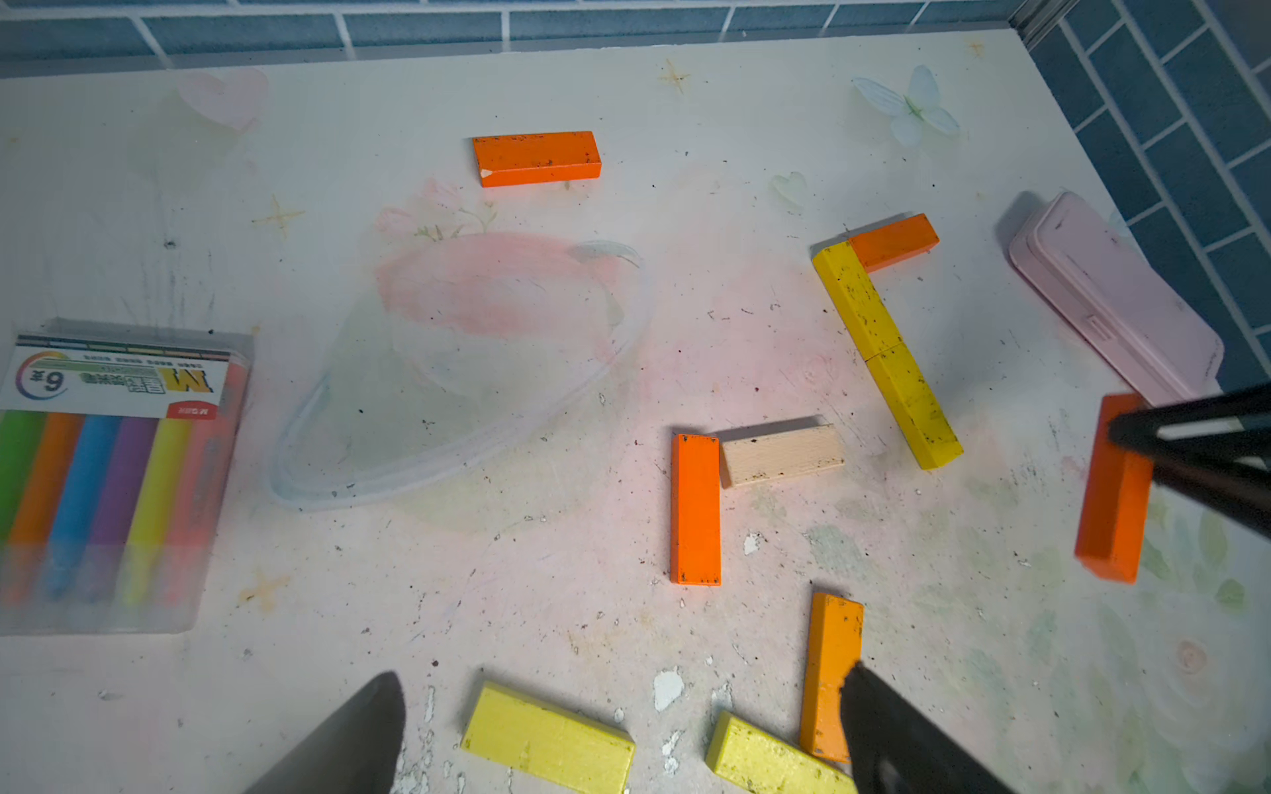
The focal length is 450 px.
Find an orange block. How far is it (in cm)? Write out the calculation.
Pixel: (695, 450)
Endpoints: (671, 510), (719, 510)
Size in the image = 719 − 671 = 48 px
Actual size ≈ 3.1 cm
Distance = focal length × actual size ÷ size in the image = 450 × 3.1 ÷ 48 = 29.1 cm
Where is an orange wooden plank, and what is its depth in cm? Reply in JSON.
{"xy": [1114, 511], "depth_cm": 21.5}
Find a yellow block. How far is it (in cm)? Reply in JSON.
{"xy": [523, 732], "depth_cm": 23.5}
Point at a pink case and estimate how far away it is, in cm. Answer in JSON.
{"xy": [1087, 271], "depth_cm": 38.5}
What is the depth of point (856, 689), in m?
0.086
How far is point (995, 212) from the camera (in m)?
0.424
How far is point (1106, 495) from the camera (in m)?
0.219
